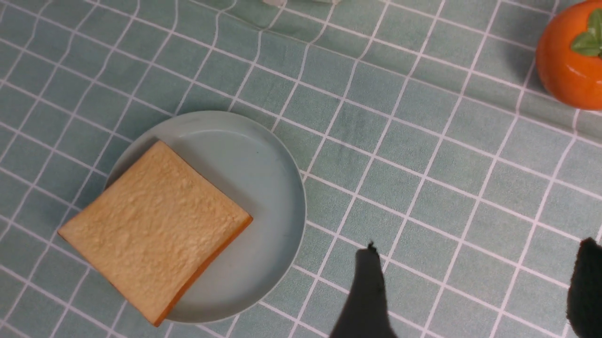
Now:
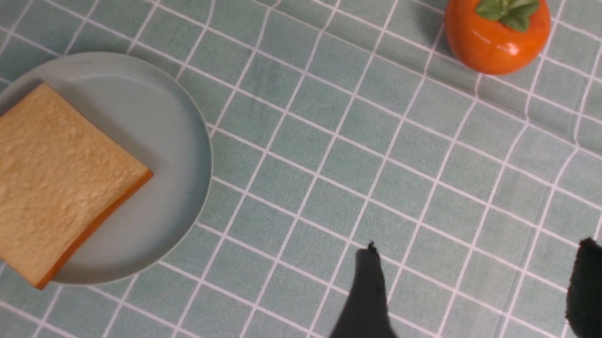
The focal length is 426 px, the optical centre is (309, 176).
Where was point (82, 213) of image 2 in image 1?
[192, 256]
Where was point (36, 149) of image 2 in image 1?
[155, 199]
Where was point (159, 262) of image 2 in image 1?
[259, 302]
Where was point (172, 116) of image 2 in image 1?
[268, 164]
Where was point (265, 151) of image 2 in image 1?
[354, 195]
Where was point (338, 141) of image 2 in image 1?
[427, 183]
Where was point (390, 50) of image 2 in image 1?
[478, 91]
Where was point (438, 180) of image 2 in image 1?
[537, 221]
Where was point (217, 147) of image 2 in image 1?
[309, 192]
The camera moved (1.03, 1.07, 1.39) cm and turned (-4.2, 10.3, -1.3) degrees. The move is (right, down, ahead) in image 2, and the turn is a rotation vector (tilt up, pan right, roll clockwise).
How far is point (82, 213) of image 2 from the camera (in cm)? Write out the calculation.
Same point in image 1: (192, 256)
Lens distortion: small
With the camera's turn undone = (192, 256) rotated by (4.2, -10.3, 1.3) degrees = (105, 225)
Disparity in x = 105 - 82 = 23 px
Pixels from centre = 105 - 309 = -204 px
Depth = (focal length * move right - pixels from centre * move ahead) / disparity = (426 * 1.03 - (-204) * 1.39) / 23 = (438.78 - (-283.56)) / 23 = 722.34 / 23 = 31.4 cm
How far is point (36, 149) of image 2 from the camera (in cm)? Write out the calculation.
Same point in image 1: (155, 199)
Lens distortion: small
With the camera's turn undone = (155, 199) rotated by (4.2, -10.3, 1.3) degrees = (61, 164)
Disparity in x = 61 - 36 = 25 px
Pixels from centre = 61 - 309 = -248 px
Depth = (focal length * move right - pixels from centre * move ahead) / disparity = (426 * 1.03 - (-248) * 1.39) / 25 = (438.78 - (-344.72)) / 25 = 783.5 / 25 = 31.3 cm
